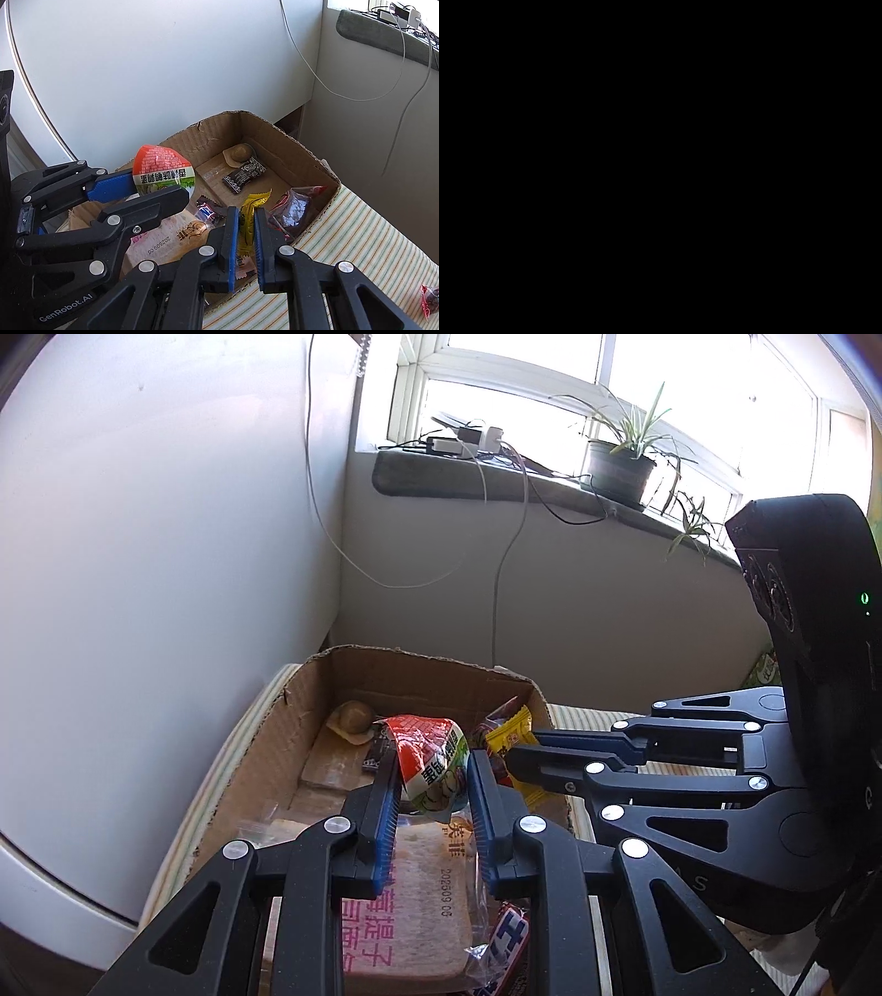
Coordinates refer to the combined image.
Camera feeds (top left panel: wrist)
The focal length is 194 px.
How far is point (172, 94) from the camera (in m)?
0.269
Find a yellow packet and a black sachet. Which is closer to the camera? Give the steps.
Yellow packet: pixel (250, 214), depth ≈ 11.5 cm
Black sachet: pixel (245, 175), depth ≈ 23.1 cm
Depths: 11.5 < 23.1
Closer: yellow packet
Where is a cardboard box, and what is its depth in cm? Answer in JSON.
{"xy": [305, 161], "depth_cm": 19.5}
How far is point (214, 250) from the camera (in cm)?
7.7
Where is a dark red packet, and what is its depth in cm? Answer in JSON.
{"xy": [294, 209], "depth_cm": 16.7}
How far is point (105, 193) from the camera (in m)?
0.100
